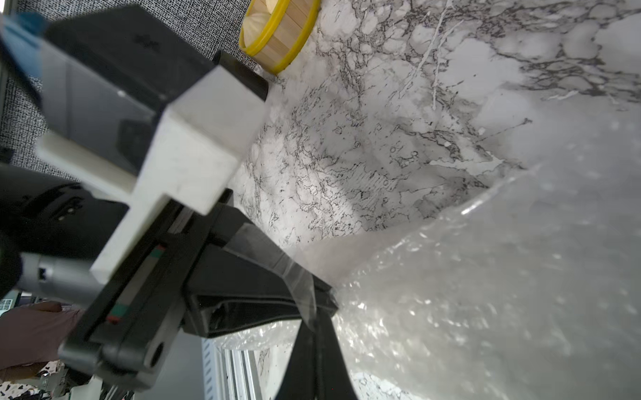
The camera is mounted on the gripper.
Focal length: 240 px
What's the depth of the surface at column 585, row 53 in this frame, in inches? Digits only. 5.9
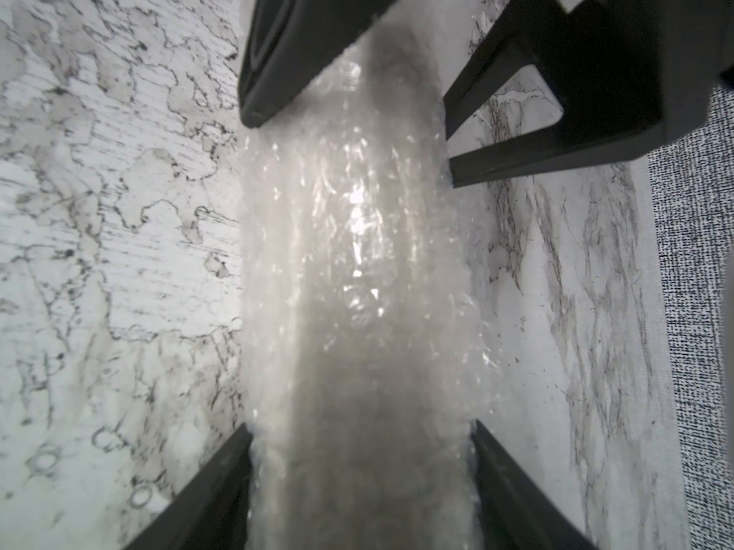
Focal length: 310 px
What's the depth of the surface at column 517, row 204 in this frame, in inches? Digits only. 9.0
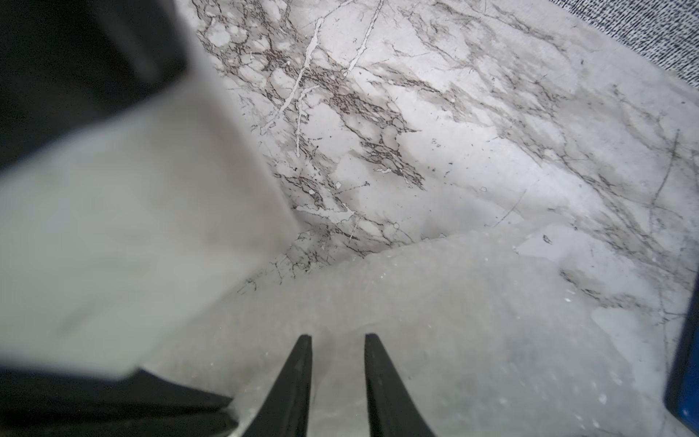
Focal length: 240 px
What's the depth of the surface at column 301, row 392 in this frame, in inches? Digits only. 2.9
